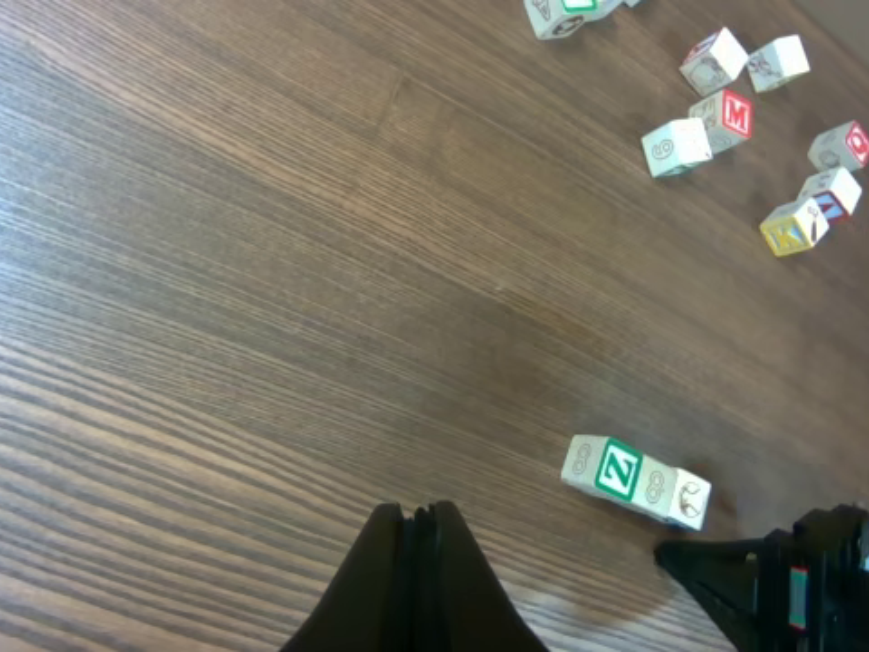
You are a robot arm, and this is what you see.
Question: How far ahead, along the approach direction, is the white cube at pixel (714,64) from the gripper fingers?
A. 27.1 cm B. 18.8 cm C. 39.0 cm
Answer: C. 39.0 cm

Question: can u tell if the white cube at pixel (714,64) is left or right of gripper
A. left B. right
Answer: B. right

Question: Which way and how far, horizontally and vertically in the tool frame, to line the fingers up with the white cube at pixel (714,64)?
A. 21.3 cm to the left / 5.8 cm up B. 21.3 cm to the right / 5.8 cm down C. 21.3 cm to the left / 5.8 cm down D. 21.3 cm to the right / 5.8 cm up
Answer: D. 21.3 cm to the right / 5.8 cm up

